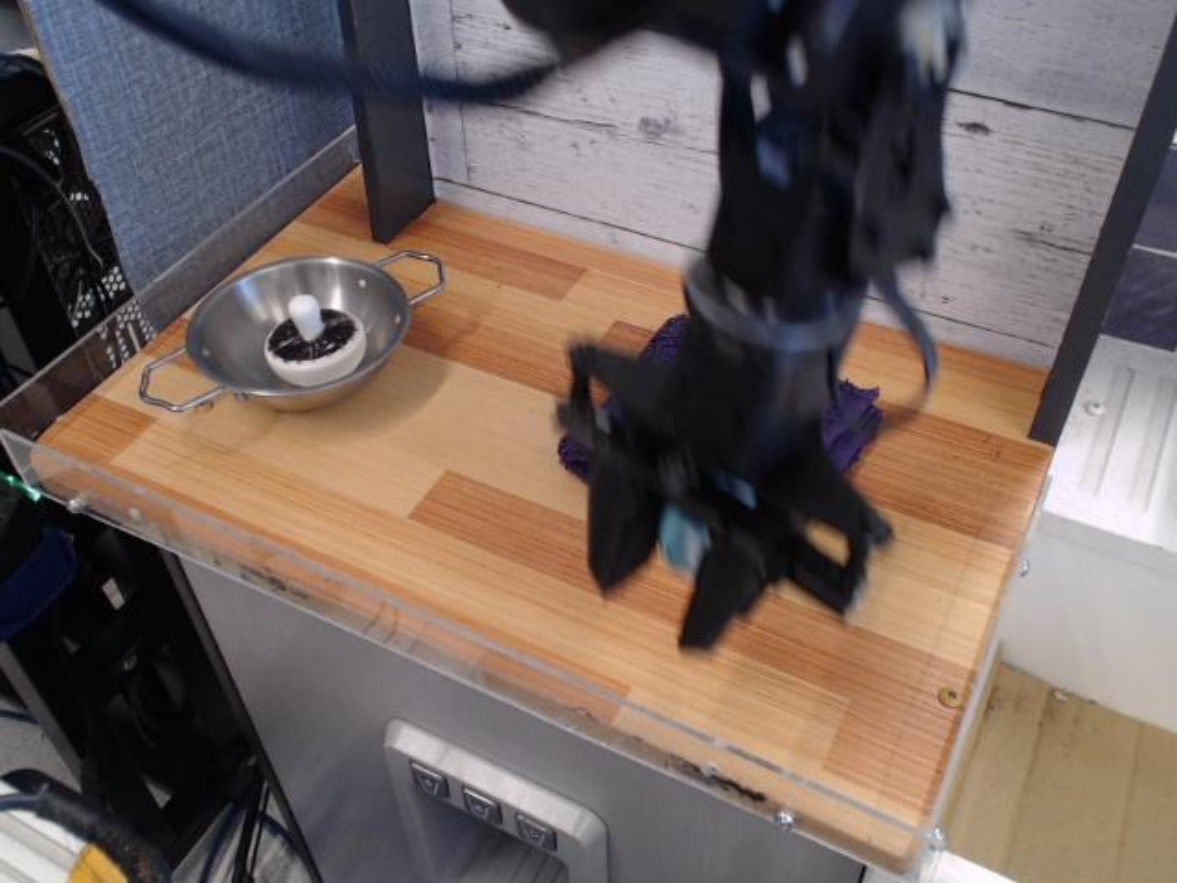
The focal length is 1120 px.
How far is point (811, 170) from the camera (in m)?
0.243
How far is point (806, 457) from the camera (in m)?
0.295
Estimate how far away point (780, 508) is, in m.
0.294
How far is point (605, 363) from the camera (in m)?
0.312
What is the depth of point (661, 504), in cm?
33.6
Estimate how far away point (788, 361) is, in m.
0.266
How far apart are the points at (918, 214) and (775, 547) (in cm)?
9.2
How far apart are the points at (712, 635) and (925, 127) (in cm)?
14.9
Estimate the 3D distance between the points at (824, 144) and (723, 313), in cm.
4.5
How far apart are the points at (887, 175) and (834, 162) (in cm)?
2.0
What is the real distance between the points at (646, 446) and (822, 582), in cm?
6.1
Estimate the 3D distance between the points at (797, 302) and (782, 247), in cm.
1.4
